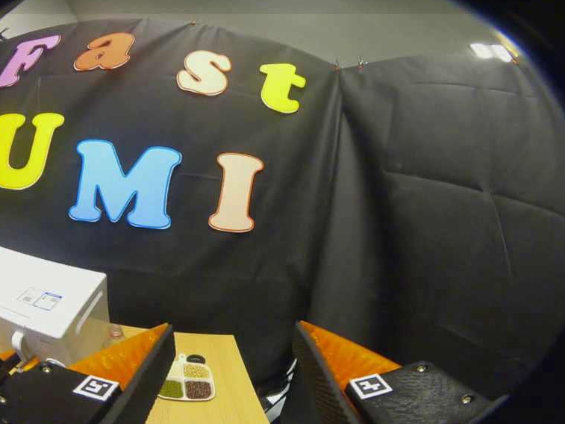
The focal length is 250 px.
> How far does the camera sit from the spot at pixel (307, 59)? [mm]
895 millimeters.
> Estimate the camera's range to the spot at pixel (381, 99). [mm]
772 millimeters.
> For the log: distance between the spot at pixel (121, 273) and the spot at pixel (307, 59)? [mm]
1250 millimeters.
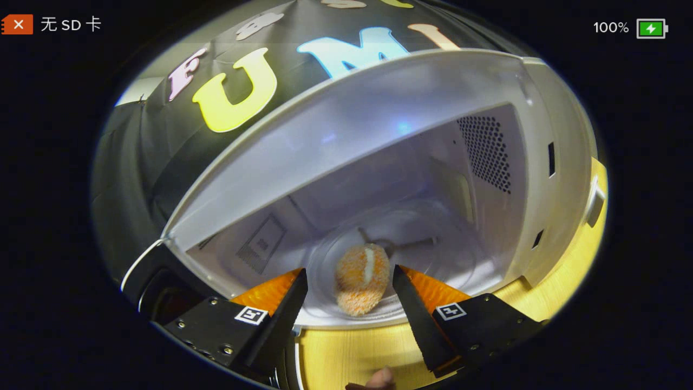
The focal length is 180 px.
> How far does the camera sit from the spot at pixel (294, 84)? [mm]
351 millimeters.
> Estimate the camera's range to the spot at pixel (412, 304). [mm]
88 millimeters.
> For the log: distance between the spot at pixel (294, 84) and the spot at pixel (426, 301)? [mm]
537 millimeters.
